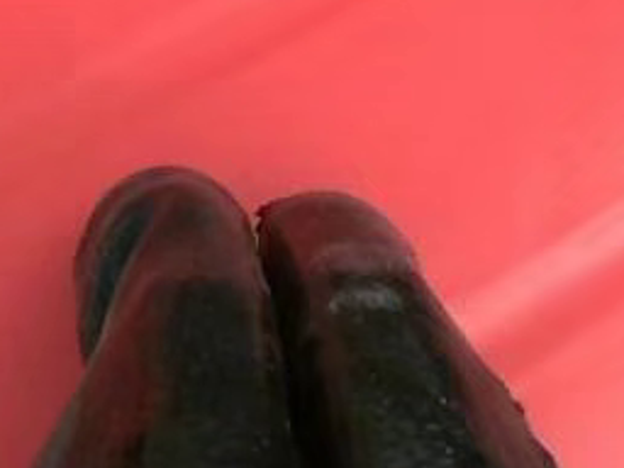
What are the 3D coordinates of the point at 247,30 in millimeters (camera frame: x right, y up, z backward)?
(-8, 25, -117)

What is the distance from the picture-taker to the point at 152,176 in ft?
0.298

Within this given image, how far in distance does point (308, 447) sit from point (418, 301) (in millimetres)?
14

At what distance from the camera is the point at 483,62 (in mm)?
118

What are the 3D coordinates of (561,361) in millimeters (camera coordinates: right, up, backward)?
(28, -14, -114)

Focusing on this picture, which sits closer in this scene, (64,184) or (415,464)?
(415,464)

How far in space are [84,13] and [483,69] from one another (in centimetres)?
4.8

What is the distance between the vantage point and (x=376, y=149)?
0.376ft

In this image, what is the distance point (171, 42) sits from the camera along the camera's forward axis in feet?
0.380

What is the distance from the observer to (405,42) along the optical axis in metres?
0.118

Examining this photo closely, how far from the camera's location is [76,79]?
11.4cm

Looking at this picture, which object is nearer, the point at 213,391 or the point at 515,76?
the point at 213,391

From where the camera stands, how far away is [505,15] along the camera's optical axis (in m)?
0.120

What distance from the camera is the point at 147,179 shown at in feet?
0.294

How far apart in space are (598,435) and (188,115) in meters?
0.059

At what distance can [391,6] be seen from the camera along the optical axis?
4.68 inches

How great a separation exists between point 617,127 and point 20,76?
0.234 feet

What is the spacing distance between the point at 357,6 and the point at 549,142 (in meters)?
0.028

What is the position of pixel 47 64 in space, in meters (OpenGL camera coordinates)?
(-0.032, 0.020, -0.114)
